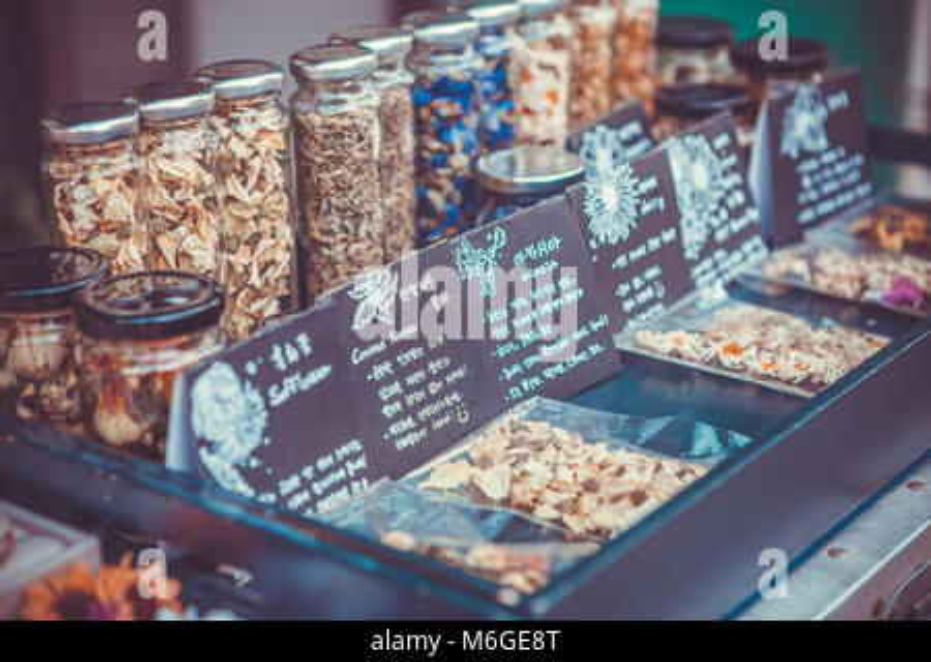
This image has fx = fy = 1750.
[request] need width of the chalkboard sign near (812, 156)
Reply in plain English.
[reply] 3.7 inches or so.
[request] Compute the real length of the glass jar near (253, 191). Reply in plain English.
[reply] It comes to about 6.0 inches.
[request] Looking at this picture, how long is the screw-top lid near (147, 305)? Reply in plain English.
[reply] About 2.9 inches.
[request] How long does the chalkboard sign near (812, 156) measure from end to end? Reply in plain English.
[reply] 5.7 inches, roughly.
[request] How long is the glass jar with black lid near (141, 352) from one end to the other? Reply in plain English.
[reply] Roughly 3.6 inches.
[request] Please give distance of the glass jar near (253, 191) from the screw-top lid near (147, 305). Reply in plain English.
[reply] Around 6.4 inches, point to point.
[request] Who's closer to the camera, the chalkboard sign near (812, 156) or the screw-top lid near (147, 305)? Reply in plain English.
[reply] The screw-top lid is closer to the camera.
[request] Need the farther of the glass jar with black lid near (141, 352) and the glass jar near (253, 191) from the camera. Reply in plain English.
[reply] It would be the glass jar.
